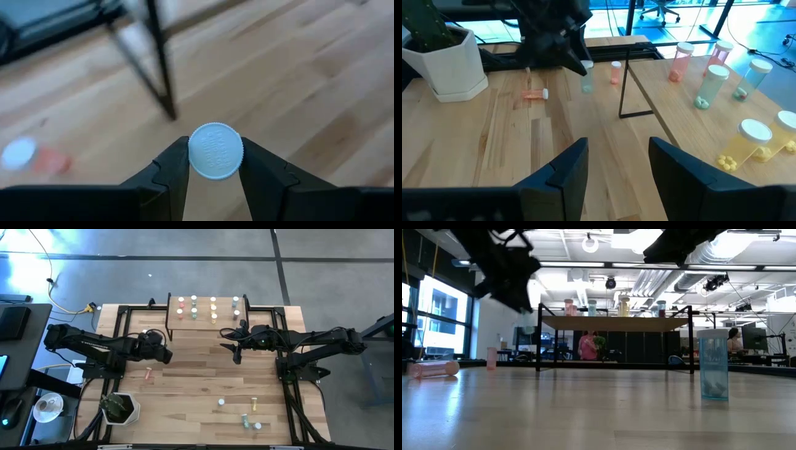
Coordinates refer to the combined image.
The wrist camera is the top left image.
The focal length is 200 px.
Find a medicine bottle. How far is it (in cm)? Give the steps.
Location: (215, 151)
Opposite edges: (215, 122), (215, 180)
Size in the image = 180 - 122 = 58 px
Physical size ≈ 2.7 cm
Depth = focal length × physical size / size in the image = 200 × 2.7 / 58 = 9.3 cm
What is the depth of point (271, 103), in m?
0.266
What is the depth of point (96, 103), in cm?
25.8
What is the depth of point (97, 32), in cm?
30.8
